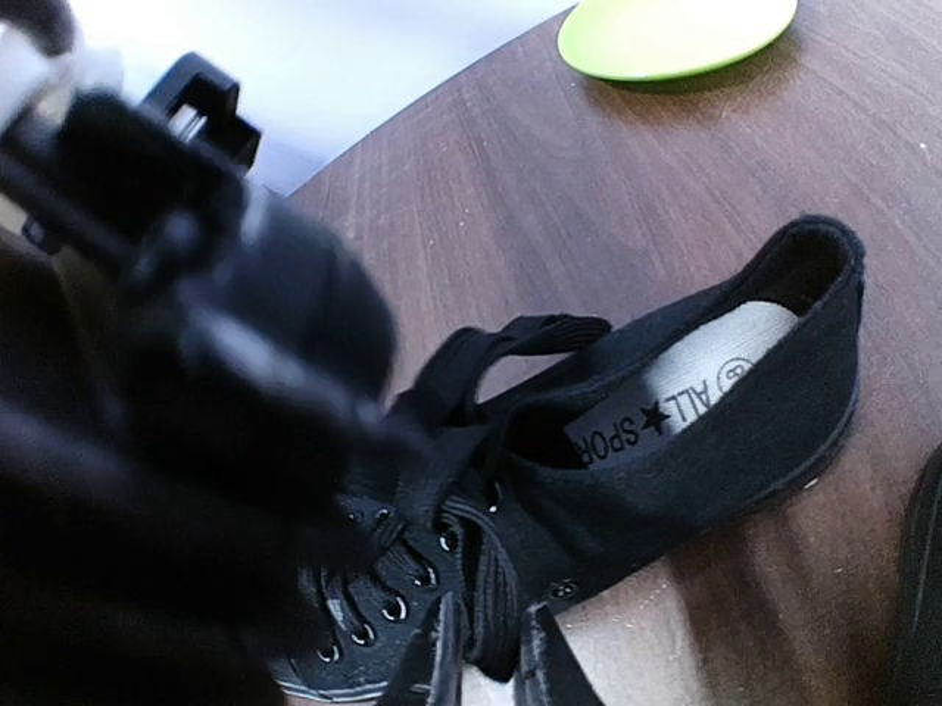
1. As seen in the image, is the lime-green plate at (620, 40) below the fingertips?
no
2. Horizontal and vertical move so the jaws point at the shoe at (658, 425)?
right: 0.052 m and up: 0.010 m
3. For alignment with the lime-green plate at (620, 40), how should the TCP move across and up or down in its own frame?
right: 0.086 m and up: 0.159 m
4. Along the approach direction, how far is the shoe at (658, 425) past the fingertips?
roughly 0.058 m
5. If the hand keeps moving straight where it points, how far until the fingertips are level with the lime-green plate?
roughly 0.253 m
